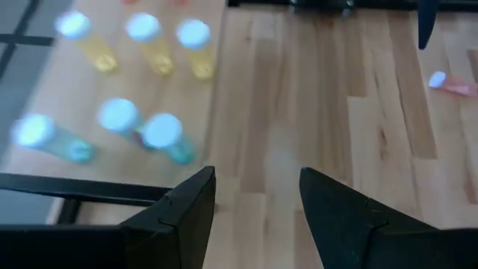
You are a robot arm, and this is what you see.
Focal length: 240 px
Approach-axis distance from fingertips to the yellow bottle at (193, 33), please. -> 12.5 centimeters.
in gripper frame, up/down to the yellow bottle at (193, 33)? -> Up: 6.8 centimeters.
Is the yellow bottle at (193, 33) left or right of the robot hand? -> Left.
